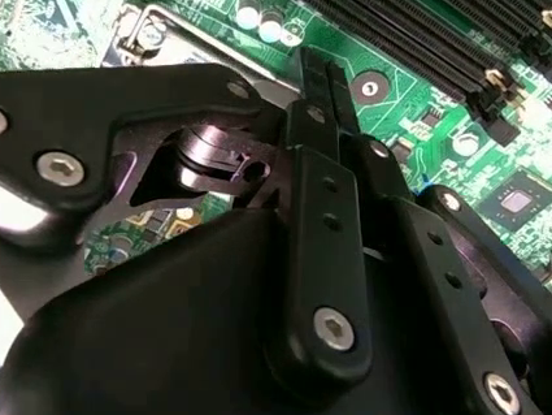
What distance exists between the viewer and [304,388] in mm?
66

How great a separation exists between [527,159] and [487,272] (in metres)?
0.074

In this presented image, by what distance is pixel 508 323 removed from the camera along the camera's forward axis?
114 mm

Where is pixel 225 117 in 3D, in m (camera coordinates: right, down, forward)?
(-0.011, -0.020, 0.112)

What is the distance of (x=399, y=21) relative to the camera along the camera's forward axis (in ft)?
0.453

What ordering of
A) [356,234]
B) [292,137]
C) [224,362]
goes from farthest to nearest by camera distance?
1. [292,137]
2. [356,234]
3. [224,362]

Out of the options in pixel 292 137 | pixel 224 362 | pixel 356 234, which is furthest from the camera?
pixel 292 137

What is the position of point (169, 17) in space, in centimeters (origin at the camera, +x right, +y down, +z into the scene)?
(-3.0, -5.4, 14.4)

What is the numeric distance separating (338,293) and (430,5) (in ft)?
0.320

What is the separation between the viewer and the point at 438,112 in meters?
0.163

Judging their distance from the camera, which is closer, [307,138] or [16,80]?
[16,80]

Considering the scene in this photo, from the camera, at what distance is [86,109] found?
0.281 feet

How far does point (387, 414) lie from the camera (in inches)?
2.84

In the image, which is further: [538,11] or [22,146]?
[538,11]

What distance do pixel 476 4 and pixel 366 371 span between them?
0.109 metres

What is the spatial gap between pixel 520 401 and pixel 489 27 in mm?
102

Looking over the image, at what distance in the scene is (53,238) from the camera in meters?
0.073

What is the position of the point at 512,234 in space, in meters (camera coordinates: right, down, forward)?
(0.090, 0.010, 0.197)

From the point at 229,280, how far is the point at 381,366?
0.026 metres

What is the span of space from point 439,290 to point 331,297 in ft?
0.076

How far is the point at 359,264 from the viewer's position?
3.34 inches

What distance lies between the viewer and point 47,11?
14.4 cm
